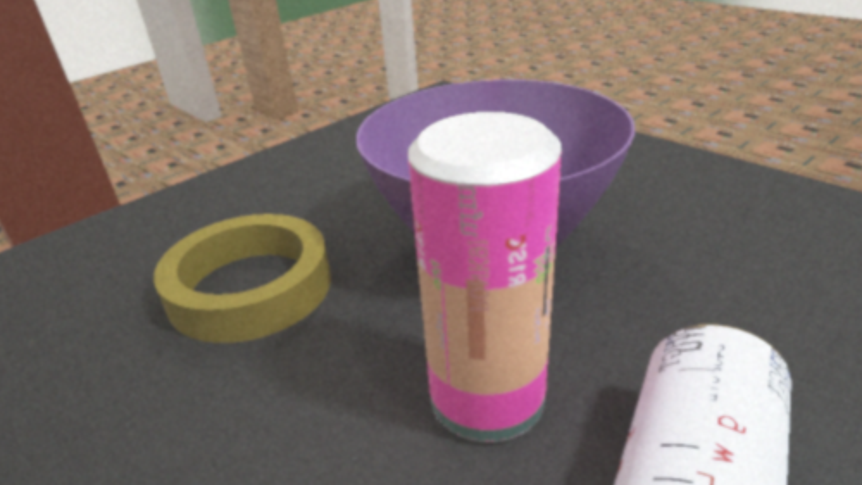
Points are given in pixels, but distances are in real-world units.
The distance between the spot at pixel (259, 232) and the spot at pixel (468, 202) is 238 millimeters.
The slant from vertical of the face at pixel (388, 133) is 20 degrees.
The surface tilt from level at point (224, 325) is 90 degrees.
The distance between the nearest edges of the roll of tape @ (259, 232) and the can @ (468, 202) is 97 millimeters.
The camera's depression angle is 32 degrees.
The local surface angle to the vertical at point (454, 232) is 0 degrees.
